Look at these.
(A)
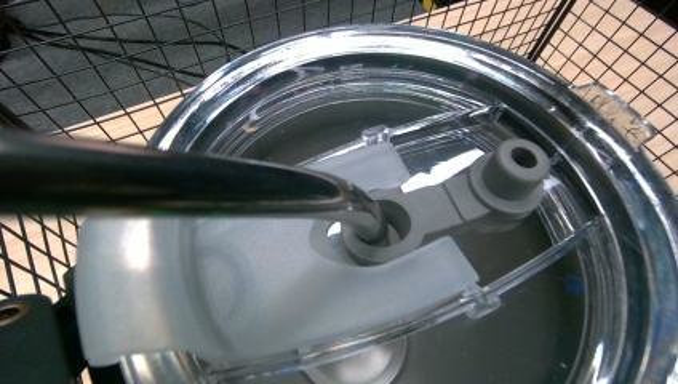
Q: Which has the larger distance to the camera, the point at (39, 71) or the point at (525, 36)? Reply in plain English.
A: Between the point at (39, 71) and the point at (525, 36), the greater distance from the camera belongs to the point at (39, 71).
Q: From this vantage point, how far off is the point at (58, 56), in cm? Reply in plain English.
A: The point at (58, 56) appears at a camera distance of 115.8 cm.
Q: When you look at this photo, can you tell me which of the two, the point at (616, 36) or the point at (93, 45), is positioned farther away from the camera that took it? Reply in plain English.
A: Comparing the point at (93, 45) and the point at (616, 36), the more distant object is the point at (93, 45).
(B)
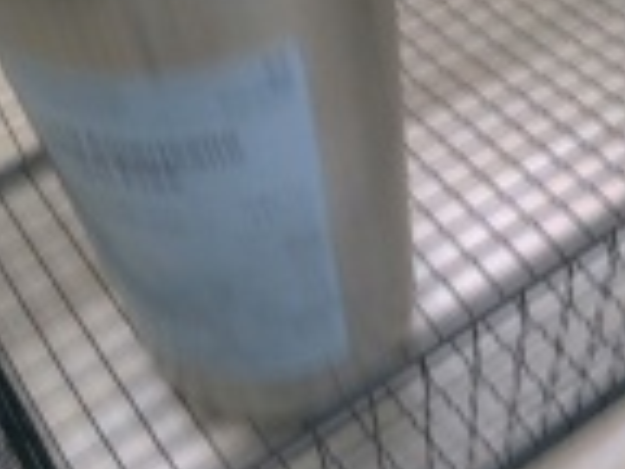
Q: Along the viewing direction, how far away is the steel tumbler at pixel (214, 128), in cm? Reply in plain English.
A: Along the camera's viewing axis, the steel tumbler at pixel (214, 128) is 18.3 cm out.
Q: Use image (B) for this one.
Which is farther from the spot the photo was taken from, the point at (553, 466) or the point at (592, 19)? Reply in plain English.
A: Between the point at (553, 466) and the point at (592, 19), the object deeper in the scene is the point at (592, 19).
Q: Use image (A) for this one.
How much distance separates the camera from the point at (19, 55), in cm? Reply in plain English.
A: The distance from the camera to the point at (19, 55) is 115.8 cm.
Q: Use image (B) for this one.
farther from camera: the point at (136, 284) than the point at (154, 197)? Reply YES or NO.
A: YES.
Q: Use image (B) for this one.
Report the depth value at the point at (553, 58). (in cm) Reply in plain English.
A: The point at (553, 58) is at a depth of 37.4 cm.
